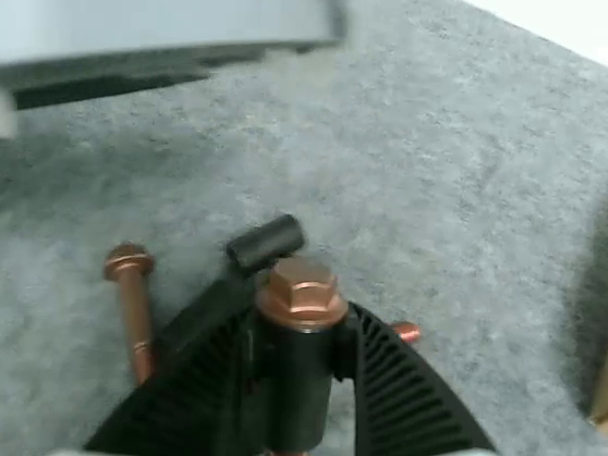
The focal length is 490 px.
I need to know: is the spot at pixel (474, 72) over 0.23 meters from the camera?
Yes.
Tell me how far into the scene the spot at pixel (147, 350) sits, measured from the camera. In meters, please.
Around 0.189 meters.
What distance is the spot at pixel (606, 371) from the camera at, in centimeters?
The depth is 20.1 centimeters.
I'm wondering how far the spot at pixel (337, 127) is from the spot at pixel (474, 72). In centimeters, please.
Roughly 12.9 centimeters in a straight line.
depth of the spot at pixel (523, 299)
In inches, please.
Maybe 9.0 inches.
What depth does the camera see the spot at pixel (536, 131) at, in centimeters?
The depth is 31.3 centimeters.
